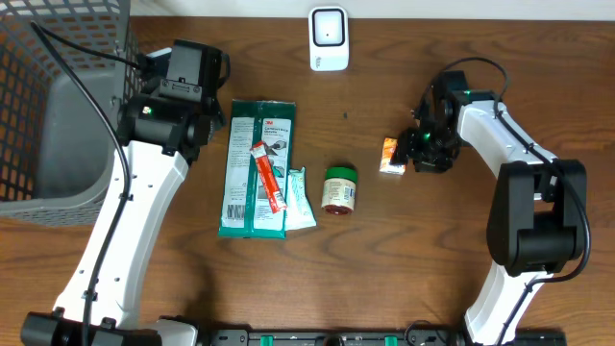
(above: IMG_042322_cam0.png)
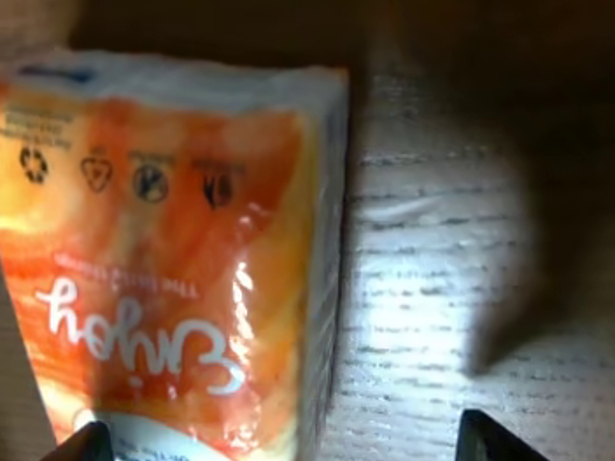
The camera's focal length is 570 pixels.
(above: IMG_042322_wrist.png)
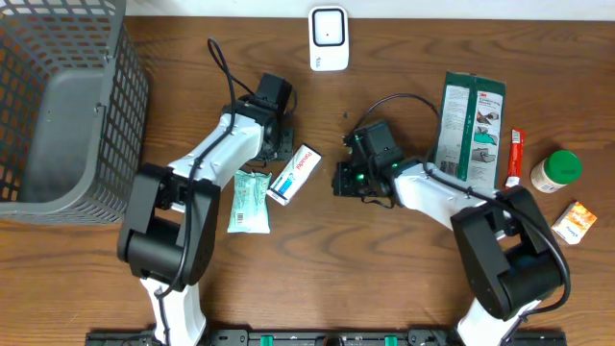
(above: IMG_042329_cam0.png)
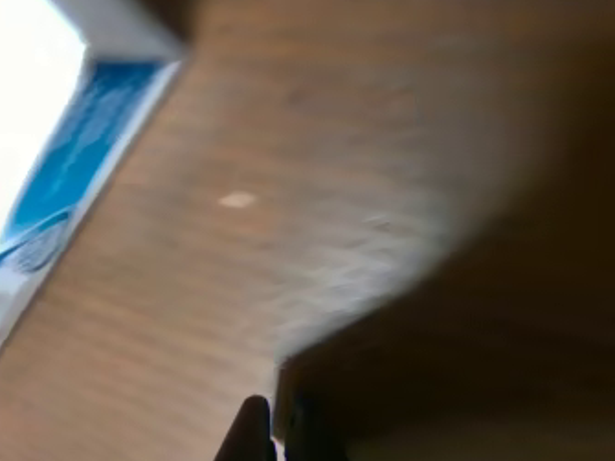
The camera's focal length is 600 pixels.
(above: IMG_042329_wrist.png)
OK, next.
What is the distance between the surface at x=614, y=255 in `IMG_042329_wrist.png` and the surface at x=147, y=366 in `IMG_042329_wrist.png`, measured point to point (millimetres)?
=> Around 81 mm.
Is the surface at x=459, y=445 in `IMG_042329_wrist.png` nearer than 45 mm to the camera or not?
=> No.
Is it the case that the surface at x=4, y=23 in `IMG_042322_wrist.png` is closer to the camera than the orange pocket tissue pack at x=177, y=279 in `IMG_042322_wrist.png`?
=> No.
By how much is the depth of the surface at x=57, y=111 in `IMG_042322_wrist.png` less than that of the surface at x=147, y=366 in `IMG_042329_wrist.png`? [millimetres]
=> 41 mm.
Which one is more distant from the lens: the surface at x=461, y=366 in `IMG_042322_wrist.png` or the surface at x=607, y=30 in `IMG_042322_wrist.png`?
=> The surface at x=461, y=366 in `IMG_042322_wrist.png`.
